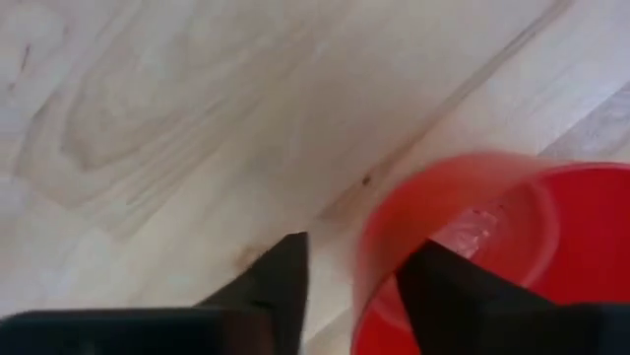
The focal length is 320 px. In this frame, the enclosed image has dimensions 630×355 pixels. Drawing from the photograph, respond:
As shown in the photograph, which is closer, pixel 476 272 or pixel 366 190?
pixel 476 272

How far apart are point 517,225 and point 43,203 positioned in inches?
7.12

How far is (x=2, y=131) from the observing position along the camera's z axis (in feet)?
0.323

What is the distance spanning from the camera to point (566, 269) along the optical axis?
13.5 cm

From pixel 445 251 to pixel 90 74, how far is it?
0.114 metres

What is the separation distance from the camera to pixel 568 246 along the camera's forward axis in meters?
0.134

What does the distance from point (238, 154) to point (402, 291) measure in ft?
0.228

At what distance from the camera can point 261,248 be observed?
12.8 centimetres

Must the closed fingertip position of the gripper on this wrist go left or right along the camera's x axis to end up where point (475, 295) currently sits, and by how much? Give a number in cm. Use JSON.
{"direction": "right", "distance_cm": 2.0}

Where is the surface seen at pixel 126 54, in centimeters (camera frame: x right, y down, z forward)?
(-5.7, -3.7, 9.4)

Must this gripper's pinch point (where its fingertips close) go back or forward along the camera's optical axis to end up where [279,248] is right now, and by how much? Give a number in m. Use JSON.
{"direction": "back", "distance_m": 0.022}

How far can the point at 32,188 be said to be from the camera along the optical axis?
0.107 m

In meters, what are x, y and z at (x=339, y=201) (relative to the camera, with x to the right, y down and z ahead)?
(0.008, 0.008, 0.124)

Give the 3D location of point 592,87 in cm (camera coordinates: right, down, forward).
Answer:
(10.2, -3.5, 11.8)

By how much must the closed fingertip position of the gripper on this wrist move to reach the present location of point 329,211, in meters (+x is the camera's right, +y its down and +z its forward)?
(-0.006, -0.007, 0.015)

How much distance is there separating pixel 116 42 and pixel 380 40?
80mm

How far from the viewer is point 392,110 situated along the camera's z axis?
11.2 cm

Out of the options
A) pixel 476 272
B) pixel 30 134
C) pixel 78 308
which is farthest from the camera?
pixel 78 308

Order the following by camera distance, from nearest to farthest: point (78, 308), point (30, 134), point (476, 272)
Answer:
point (476, 272), point (30, 134), point (78, 308)

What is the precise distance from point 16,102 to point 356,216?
118 millimetres

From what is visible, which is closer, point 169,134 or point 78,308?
point 169,134

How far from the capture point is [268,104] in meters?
0.105

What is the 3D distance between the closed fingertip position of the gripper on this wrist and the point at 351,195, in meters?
0.019

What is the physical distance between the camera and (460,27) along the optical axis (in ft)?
0.338

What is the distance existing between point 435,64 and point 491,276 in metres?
0.071

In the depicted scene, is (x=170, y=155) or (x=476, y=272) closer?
(x=476, y=272)

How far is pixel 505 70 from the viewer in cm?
11.1
